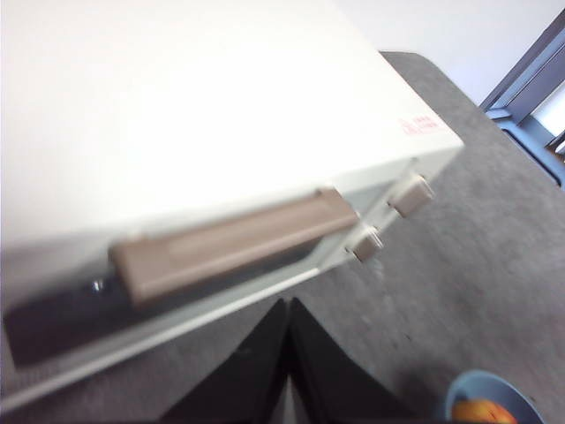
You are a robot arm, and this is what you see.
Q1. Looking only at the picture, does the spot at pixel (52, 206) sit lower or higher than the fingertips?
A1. higher

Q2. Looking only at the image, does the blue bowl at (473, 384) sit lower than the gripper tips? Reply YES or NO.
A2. YES

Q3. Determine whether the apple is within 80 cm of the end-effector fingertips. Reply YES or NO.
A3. YES

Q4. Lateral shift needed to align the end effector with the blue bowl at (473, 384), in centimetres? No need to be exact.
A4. right: 18 cm

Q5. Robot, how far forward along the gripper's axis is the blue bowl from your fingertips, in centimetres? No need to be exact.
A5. 20 cm

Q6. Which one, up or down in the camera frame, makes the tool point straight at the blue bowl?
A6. down

